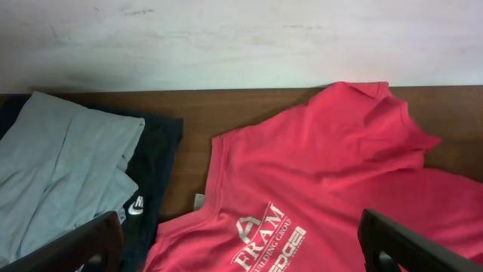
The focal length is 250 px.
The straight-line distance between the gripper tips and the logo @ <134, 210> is 27.3 cm.
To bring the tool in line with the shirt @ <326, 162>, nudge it right.
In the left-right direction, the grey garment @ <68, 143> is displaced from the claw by 21.6 cm left.
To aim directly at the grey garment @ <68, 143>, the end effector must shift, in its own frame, down.
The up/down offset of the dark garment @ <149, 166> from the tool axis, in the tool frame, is 11.6 cm down.
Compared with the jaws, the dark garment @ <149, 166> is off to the left.
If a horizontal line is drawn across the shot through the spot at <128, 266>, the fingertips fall above it.
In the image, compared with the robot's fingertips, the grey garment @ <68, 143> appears higher.
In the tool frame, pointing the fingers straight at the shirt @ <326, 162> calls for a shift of 13.7 cm right and 14.0 cm down.
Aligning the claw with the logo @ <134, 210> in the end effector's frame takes 14.0 cm left and 15.6 cm down.
